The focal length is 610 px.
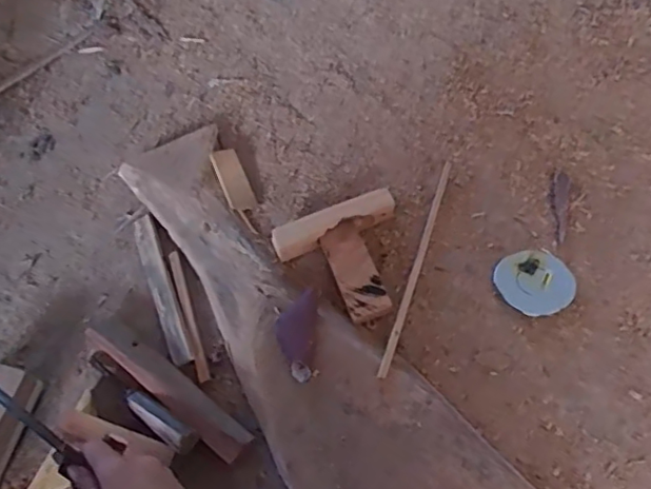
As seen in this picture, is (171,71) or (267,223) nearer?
(267,223)

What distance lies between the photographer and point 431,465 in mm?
758

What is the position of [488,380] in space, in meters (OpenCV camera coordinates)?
(0.221, 0.185, 0.833)

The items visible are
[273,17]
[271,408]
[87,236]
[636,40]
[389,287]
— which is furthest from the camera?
[273,17]

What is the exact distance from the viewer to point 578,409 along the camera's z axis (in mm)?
809

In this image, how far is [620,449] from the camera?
0.78m

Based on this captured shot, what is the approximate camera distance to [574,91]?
3.520 feet

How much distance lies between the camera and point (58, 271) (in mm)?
999

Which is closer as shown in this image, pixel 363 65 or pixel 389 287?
pixel 389 287

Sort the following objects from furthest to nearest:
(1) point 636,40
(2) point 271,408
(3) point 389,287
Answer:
(1) point 636,40 > (3) point 389,287 > (2) point 271,408

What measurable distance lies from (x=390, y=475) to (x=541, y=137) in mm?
608

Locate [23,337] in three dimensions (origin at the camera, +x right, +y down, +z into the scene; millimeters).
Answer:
(-460, 142, 936)

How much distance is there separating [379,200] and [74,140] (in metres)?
0.59

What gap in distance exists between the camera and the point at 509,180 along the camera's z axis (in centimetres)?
100.2

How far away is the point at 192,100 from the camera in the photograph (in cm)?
117.8

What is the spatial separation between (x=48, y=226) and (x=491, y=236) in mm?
732

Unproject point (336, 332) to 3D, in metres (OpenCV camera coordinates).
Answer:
(0.015, 0.122, 0.851)

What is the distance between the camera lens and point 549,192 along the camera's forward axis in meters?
0.98

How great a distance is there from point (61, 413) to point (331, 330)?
397 millimetres

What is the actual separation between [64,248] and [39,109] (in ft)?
1.15

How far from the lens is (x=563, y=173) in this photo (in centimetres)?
99.8

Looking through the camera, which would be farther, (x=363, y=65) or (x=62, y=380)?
(x=363, y=65)

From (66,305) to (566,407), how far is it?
0.74 meters
